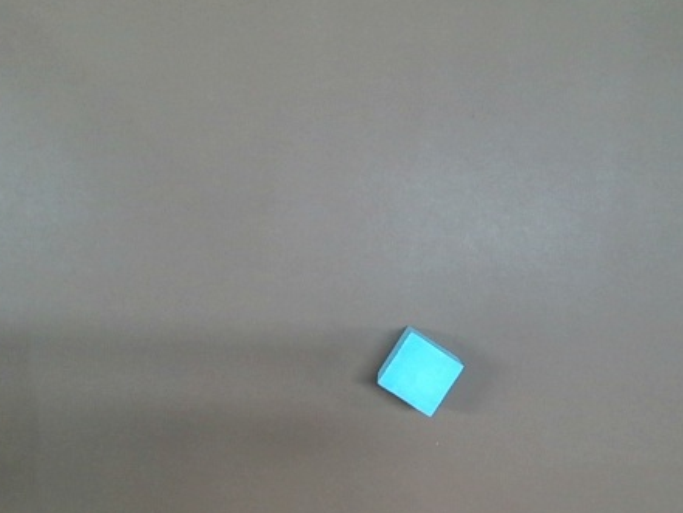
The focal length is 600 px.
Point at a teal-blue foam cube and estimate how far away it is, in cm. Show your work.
Pixel: (420, 371)
Edges: (391, 353), (448, 390)
Apparent span = sqrt((448 - 391)^2 + (390 - 353)^2) = 68 px
Physical span ≈ 6.4 cm
Depth = focal length * physical span / apparent span = 600 * 6.4 / 68 = 56.5 cm
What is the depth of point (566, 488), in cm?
63.5
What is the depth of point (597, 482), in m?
0.634
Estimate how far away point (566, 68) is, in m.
0.584
